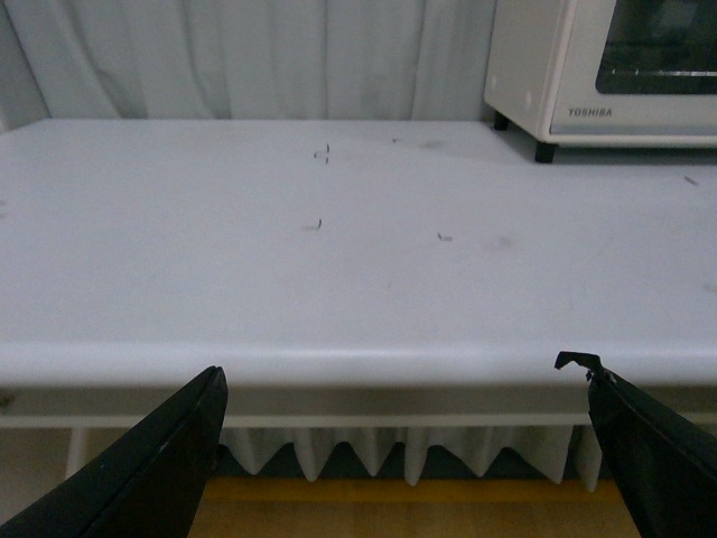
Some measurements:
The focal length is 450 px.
(1) Of point (671, 262) and point (360, 77), is the latter farther from the camera?
Solution: yep
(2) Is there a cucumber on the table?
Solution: No, there is no cucumber on the table.
(3) Please compute the straight-line distance between point (160, 415) and the oven seen at (549, 67). Measure in inches.
Solution: approx 18.3 inches
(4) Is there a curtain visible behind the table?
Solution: Yes, a pale curtain hangs behind the table.
(5) Camera-to-oven seen at (549, 67) range in inches?
Solution: It's roughly 16.7 inches from the lens.
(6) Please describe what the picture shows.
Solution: The picture shows a mostly empty white table with a few small dark marks on its surface, a light-coloured Toshiba appliance at the upper right, pale curtains behind, and two black gripper fingers in the foreground.
